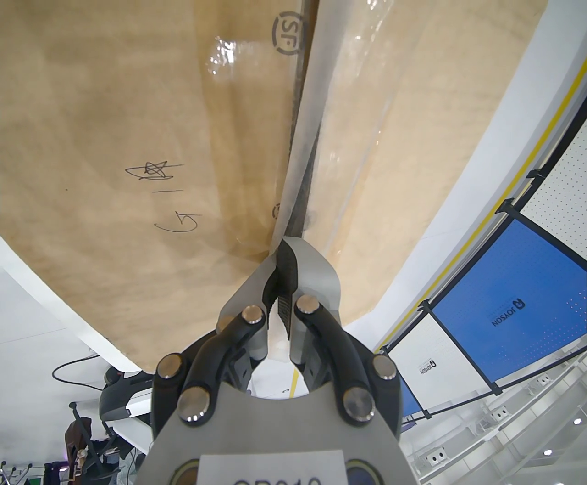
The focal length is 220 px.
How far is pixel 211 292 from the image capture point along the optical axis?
0.450 ft

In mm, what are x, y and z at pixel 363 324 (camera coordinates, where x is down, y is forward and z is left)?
(958, 2598, -910)

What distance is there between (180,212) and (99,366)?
182.4cm

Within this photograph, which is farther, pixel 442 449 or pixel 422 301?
pixel 442 449

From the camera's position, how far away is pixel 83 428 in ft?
4.52

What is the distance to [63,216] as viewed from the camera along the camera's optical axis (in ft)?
0.27

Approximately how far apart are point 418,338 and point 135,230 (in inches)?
140.89

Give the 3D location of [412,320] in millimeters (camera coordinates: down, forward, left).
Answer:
(1052, 2964, -1721)

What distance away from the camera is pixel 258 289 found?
0.317ft

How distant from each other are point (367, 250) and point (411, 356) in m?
3.73

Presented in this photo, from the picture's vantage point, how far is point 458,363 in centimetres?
234.9

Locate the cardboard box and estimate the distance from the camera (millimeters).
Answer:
(114, 115), 65 millimeters

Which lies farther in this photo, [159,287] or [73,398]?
[73,398]

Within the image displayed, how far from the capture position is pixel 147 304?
128 millimetres

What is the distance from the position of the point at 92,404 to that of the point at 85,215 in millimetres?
2385

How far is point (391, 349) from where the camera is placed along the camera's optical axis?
3461mm

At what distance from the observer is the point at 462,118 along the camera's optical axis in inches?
4.26

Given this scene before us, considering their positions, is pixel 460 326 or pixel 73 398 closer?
pixel 73 398
